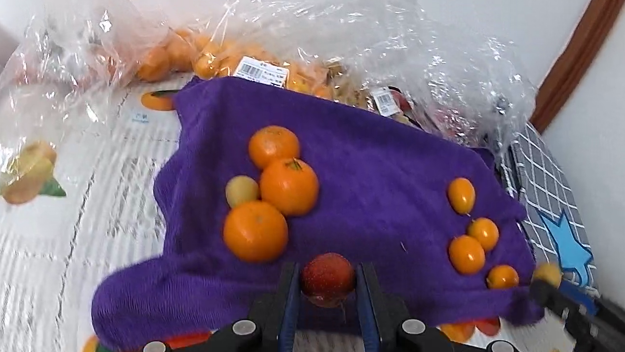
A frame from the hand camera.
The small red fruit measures 2.2 cm across.
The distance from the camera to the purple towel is 30.4 cm.
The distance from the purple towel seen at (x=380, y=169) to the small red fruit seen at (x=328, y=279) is 20.7 cm.
